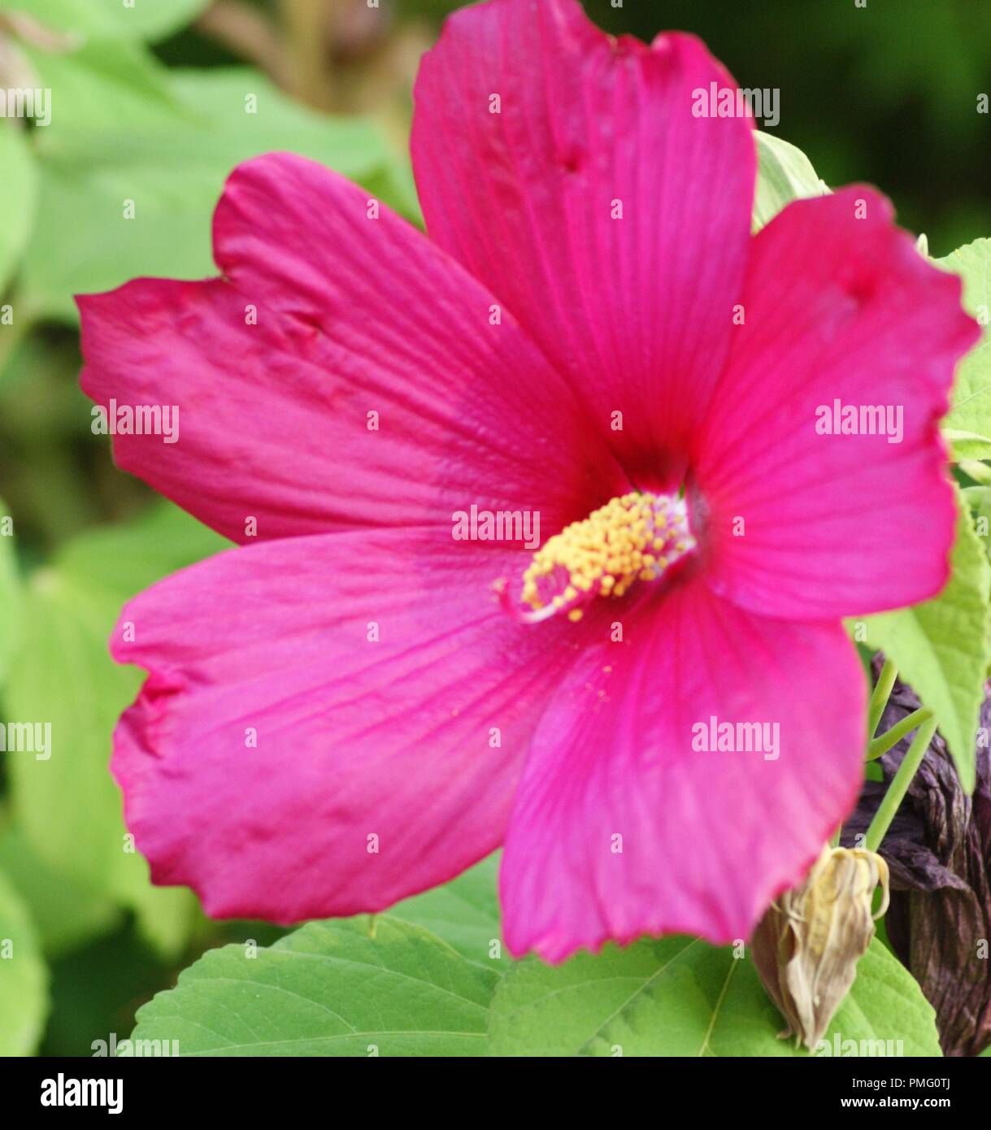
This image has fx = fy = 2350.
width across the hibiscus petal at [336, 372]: 56 mm
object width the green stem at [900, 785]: 3 mm
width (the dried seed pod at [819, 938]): 16 mm
